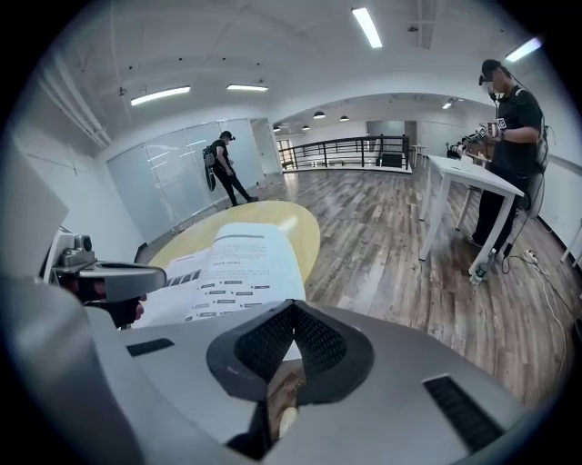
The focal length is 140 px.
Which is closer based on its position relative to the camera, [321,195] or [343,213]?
[343,213]

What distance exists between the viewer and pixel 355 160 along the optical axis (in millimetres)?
4068

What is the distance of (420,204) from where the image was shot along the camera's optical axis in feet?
5.269

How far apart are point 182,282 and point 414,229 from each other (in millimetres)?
1875

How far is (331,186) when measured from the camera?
284.9 cm

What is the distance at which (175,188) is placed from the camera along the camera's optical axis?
285.9 cm

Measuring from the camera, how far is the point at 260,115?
4047mm

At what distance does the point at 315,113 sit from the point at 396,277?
6039 millimetres

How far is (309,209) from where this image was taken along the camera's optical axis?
2108 millimetres

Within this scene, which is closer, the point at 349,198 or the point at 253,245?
the point at 253,245

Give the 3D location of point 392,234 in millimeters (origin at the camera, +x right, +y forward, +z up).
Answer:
(1029, 1271, 11)

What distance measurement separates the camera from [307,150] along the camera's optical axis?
459.6 cm

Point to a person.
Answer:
[510, 128]

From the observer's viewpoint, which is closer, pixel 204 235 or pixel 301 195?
pixel 204 235

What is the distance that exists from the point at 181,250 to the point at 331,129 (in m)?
6.126

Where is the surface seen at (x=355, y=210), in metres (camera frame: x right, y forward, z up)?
(0.852, 1.824, 0.359)

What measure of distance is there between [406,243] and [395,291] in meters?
0.588

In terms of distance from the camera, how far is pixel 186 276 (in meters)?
0.245
